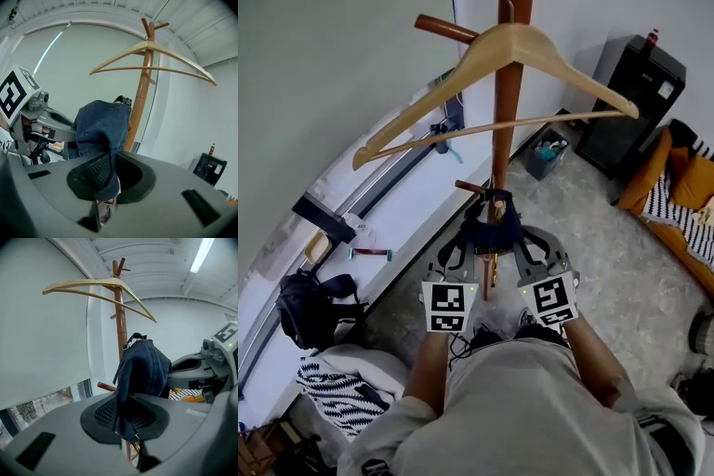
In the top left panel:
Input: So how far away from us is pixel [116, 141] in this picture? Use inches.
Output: Maybe 4.0 in.
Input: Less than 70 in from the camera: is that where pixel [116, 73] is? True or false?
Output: true
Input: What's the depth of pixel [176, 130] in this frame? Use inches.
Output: I'd say 28.3 in.
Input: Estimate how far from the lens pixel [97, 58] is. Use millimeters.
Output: Maybe 699 mm.
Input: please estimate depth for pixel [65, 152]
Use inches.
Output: That's 28.2 in.
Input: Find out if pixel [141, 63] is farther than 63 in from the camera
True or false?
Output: false
